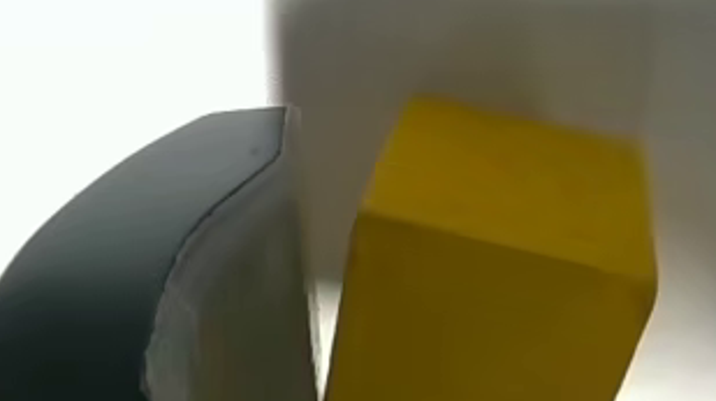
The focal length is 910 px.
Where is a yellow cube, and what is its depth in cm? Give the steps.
Position in the image: (494, 295)
Opposite edges: (348, 262), (642, 326)
Size in the image = sqrt((642 - 348)^2 + (326 - 262)^2) = 301 px
Physical size: about 3.7 cm
Depth = focal length * physical size / size in the image = 910 * 3.7 / 301 = 11.2 cm
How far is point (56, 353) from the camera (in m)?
0.08
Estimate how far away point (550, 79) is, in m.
0.14
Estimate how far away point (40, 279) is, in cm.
8.8
